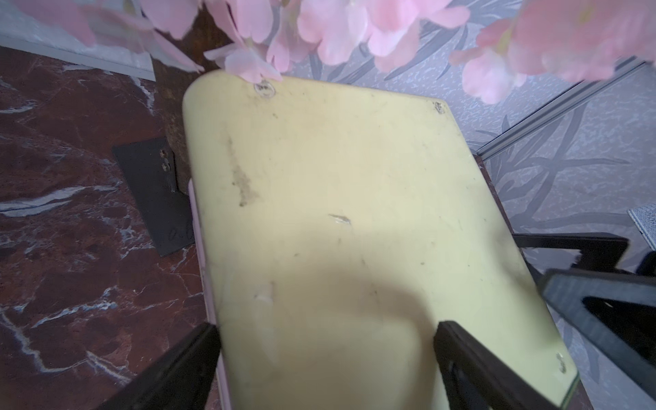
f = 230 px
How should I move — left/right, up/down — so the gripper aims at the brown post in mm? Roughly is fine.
left: 54, up: 103
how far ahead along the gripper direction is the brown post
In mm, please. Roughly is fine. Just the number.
58
